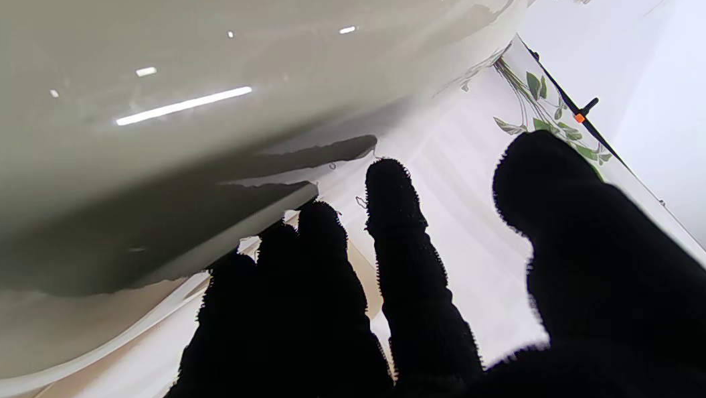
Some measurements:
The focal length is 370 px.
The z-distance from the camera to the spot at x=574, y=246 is 6.5 centimetres.
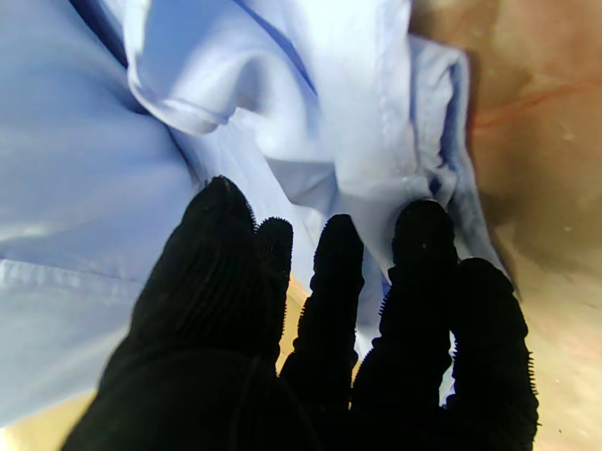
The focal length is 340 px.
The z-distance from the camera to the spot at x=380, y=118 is 9.7 centimetres.
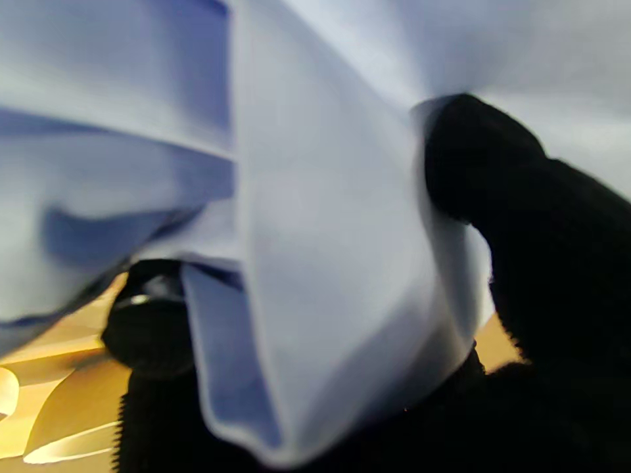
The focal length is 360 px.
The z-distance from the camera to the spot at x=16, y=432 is 26.8 centimetres.
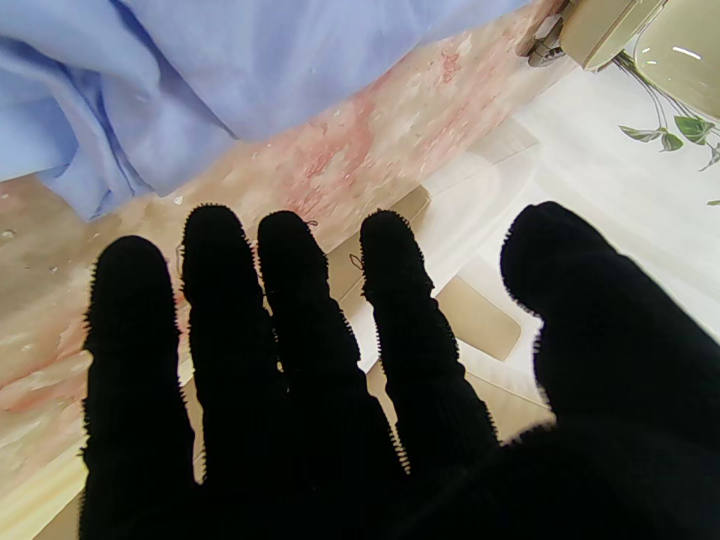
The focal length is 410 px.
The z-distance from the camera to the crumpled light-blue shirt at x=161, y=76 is 10.0 centimetres.
